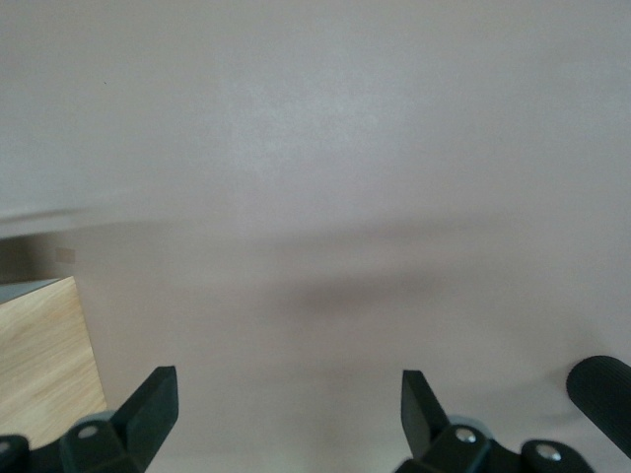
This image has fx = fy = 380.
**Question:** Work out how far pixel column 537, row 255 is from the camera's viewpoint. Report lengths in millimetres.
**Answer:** ~545 millimetres.

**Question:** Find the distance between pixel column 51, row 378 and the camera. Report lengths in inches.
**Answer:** ~20.3 inches.

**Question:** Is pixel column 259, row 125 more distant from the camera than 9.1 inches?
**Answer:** Yep.

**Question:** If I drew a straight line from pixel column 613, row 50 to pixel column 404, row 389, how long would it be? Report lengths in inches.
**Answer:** ~22.7 inches.

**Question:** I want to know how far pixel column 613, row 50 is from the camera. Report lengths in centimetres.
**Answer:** ~49.0 centimetres.

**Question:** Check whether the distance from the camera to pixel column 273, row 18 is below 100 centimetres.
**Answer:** Yep.

